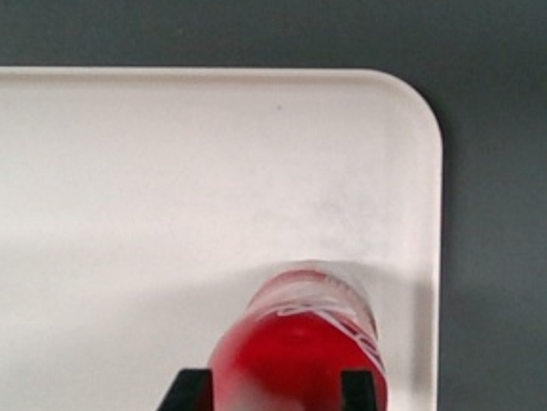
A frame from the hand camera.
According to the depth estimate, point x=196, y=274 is 13 inches from the camera.
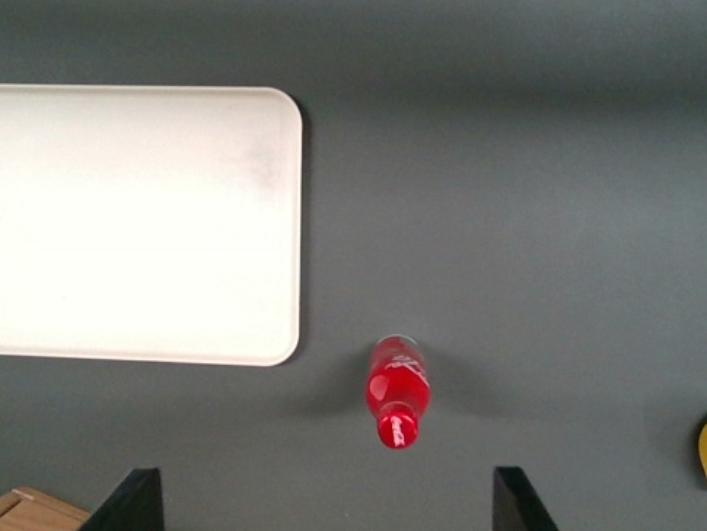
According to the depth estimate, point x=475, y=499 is 22 inches from the camera.
